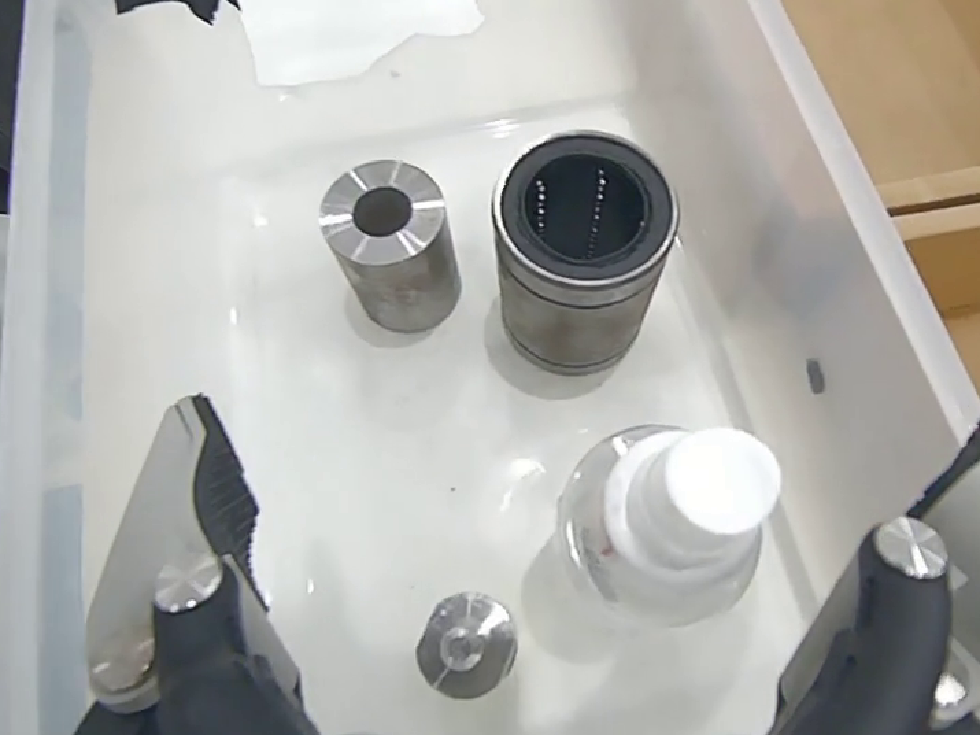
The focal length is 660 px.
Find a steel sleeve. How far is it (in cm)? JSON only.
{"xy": [392, 254], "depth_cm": 19.5}
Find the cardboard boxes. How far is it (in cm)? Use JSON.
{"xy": [916, 0], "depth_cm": 31.2}
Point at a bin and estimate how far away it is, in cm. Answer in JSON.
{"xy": [26, 232], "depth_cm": 14.2}
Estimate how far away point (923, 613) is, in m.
0.076
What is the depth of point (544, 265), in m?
0.173
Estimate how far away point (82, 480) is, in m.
0.142
